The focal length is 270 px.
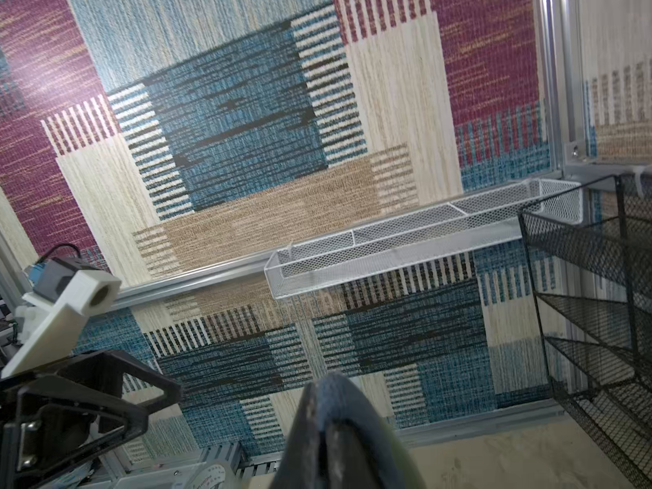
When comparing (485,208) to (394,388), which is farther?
(394,388)

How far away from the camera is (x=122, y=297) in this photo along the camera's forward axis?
53.1cm

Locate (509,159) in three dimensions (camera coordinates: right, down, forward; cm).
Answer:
(30.3, -13.1, 45.7)

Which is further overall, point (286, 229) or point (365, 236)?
point (286, 229)

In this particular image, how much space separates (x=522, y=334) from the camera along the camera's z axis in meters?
0.539

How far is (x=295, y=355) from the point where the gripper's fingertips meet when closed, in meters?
0.514

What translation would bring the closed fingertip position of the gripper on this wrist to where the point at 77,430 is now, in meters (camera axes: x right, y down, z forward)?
(-0.181, 0.079, 0.106)

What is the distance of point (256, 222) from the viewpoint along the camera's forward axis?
503 mm

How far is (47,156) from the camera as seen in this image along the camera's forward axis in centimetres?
48.3

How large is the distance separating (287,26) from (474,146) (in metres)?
0.344

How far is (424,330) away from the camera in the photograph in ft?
1.790

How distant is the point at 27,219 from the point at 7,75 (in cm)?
23.3

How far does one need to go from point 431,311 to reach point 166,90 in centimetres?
59.4

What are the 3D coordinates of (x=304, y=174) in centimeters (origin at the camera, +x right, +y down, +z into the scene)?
(-3.8, -11.3, 47.6)

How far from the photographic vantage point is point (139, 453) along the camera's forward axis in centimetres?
66.8

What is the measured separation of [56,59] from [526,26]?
2.414 ft

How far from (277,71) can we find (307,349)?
1.579ft

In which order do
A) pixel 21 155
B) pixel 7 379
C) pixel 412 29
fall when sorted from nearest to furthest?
pixel 7 379, pixel 412 29, pixel 21 155

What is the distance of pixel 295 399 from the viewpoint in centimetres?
60.6

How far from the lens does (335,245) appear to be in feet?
1.525

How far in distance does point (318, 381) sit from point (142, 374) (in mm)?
241

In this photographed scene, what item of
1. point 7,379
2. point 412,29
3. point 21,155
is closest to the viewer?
point 7,379

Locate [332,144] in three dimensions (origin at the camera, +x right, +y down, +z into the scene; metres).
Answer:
(0.010, -0.158, 0.460)

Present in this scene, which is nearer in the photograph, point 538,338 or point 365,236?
point 365,236

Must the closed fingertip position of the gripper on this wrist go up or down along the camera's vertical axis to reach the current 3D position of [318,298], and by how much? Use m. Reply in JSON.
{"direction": "down", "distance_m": 0.050}

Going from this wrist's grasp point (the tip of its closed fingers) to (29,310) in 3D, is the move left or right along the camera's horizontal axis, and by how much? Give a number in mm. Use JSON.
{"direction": "left", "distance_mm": 236}

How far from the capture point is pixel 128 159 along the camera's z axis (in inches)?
18.86
